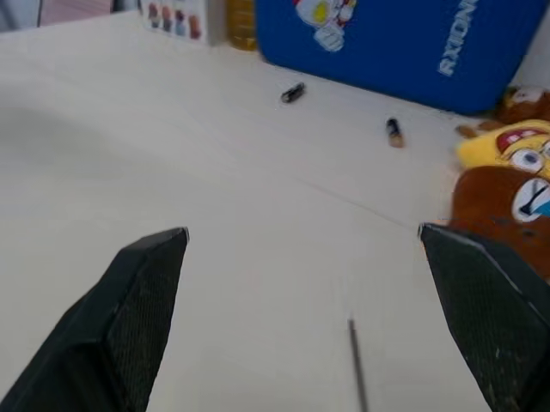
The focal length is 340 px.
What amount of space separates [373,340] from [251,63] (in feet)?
1.597

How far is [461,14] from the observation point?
0.383 m

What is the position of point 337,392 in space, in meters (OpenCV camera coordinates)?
(0.035, 0.102, 0.179)

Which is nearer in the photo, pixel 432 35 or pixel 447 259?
pixel 447 259

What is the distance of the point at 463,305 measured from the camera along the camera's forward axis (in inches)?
3.12

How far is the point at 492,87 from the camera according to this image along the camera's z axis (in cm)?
40.5

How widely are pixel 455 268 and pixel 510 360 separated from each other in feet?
0.077

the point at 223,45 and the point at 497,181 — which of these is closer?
the point at 497,181

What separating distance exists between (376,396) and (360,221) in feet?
0.462

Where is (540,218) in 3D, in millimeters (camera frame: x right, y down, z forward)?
(181, 10, 224)

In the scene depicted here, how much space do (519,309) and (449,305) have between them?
0.025m

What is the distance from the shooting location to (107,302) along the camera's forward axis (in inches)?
2.43

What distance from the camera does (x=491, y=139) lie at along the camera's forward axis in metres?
0.316

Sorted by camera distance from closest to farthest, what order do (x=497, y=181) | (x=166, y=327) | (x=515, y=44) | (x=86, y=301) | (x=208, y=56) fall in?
1. (x=86, y=301)
2. (x=166, y=327)
3. (x=497, y=181)
4. (x=515, y=44)
5. (x=208, y=56)

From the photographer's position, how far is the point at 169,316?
0.283ft

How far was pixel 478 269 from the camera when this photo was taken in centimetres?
7.3

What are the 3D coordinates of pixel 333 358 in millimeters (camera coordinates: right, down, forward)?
(36, 90, 194)

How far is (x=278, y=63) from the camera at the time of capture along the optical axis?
54.2 cm

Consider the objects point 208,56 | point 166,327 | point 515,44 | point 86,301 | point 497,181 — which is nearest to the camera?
point 86,301

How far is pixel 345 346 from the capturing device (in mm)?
200

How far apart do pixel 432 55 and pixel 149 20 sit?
53.0cm

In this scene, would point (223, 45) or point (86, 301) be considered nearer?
point (86, 301)

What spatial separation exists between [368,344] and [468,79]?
372 millimetres
